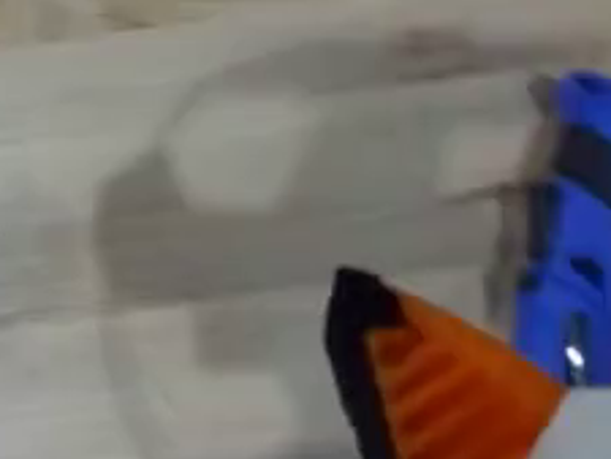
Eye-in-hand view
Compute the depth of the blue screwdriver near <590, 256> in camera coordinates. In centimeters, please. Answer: 46.9
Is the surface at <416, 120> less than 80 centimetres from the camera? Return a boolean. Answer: True
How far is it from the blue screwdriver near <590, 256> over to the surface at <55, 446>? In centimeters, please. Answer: 26.2
